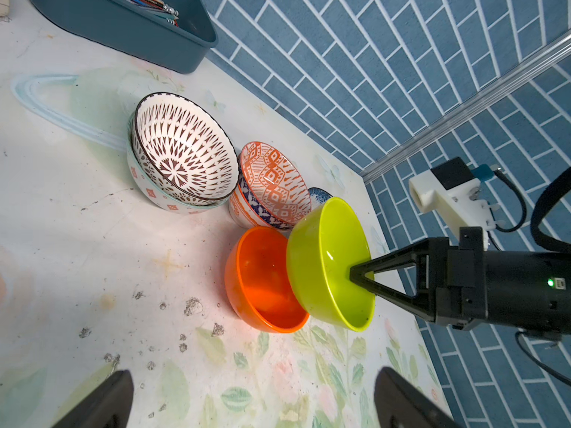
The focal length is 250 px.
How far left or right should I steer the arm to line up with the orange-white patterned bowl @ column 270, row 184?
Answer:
Right: 2.5 centimetres
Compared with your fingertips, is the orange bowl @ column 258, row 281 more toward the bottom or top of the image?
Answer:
Top
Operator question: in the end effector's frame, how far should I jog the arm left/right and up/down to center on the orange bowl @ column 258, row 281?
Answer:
Right: 0.7 centimetres / down: 9.5 centimetres
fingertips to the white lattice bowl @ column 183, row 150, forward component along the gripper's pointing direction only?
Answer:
About 24.1 centimetres
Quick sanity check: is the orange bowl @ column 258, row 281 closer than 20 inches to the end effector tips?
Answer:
Yes
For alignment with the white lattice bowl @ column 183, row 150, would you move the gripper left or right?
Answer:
Left
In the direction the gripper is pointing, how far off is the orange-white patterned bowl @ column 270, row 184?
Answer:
About 28.6 centimetres
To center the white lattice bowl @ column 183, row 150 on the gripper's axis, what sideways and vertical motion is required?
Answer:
Left: 8.1 centimetres / up: 3.3 centimetres
